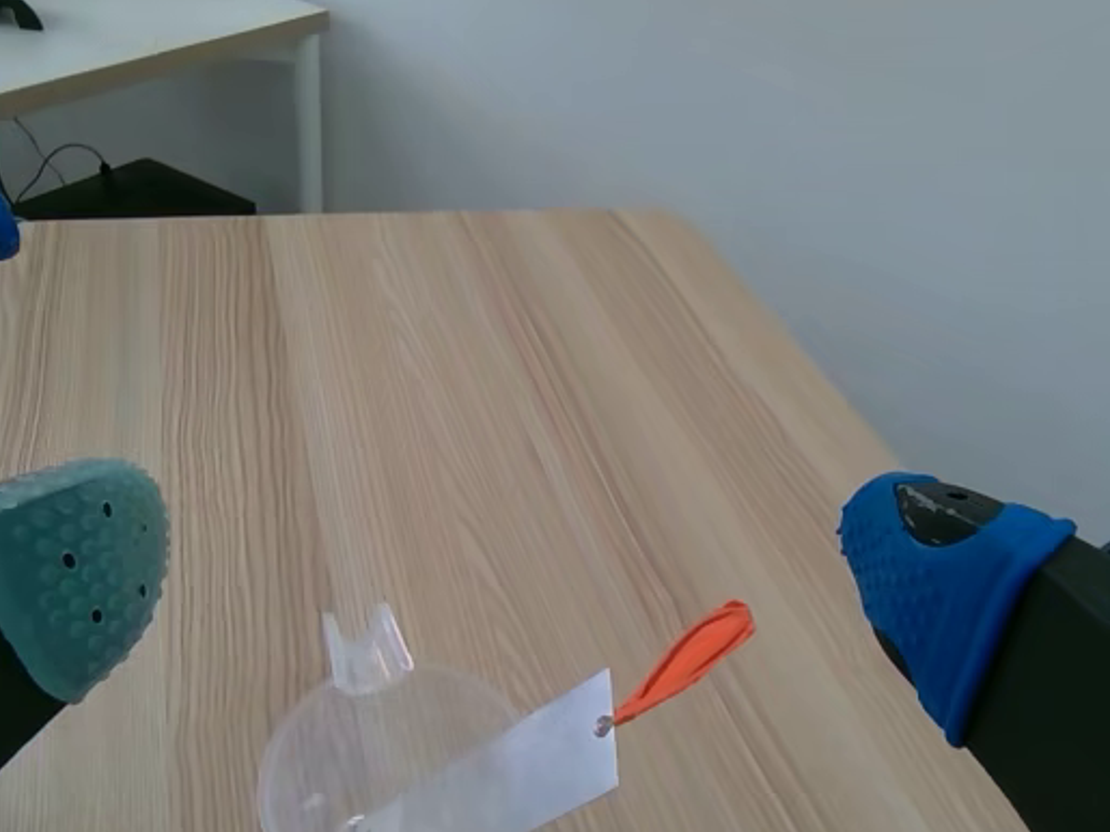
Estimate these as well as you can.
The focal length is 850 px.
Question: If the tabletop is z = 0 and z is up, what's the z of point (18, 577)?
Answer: Approximately 287 millimeters.

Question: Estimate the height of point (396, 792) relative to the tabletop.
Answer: Approximately 24 millimeters.

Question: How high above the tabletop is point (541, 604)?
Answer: Approximately 0 millimeters.

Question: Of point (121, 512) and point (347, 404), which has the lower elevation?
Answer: Point (347, 404).

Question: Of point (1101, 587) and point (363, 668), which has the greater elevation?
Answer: Point (1101, 587).

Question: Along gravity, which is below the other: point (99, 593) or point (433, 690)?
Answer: Point (433, 690).

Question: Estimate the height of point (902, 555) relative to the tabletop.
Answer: Approximately 292 millimeters.

